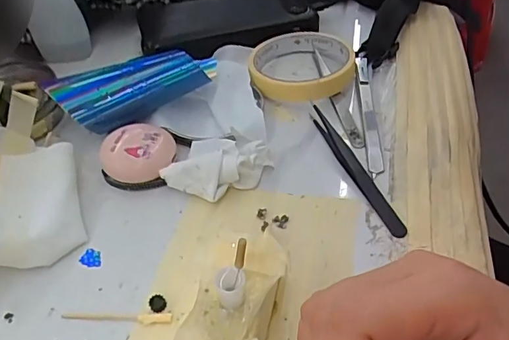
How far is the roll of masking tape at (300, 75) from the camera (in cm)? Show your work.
Edges: (248, 69), (355, 64)
Actual size across the line of sight ≈ 9.0 cm
Apparent size = √((355 − 248)² + (69 − 64)²) = 107 px
Focal length ≈ 470 px
Depth = focal length × actual size / apparent size = 470 × 9.0 / 107 = 39.5 cm
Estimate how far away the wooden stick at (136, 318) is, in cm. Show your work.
Edges: (62, 317), (172, 317)
Actual size across the line of sight ≈ 5.9 cm
Apparent size = 172 − 62 = 110 px
Depth = focal length × actual size / apparent size = 470 × 5.9 / 110 = 25.2 cm
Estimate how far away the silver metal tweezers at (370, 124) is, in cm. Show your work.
Edges: (361, 57), (377, 175)
Actual size across the line of sight ≈ 9.3 cm
Apparent size = √((377 − 361)² + (175 − 57)²) = 119 px
Depth = focal length × actual size / apparent size = 470 × 9.3 / 119 = 36.7 cm
